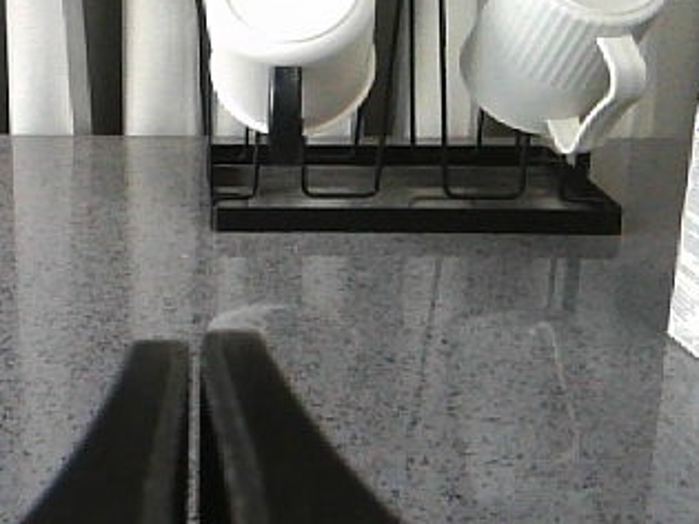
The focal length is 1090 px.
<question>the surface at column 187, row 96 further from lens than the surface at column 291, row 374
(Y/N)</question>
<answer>Y</answer>
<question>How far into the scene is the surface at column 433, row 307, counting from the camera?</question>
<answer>511 mm</answer>
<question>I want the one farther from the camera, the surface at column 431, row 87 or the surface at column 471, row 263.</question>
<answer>The surface at column 431, row 87</answer>
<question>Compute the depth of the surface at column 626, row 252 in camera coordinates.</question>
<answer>589 mm</answer>
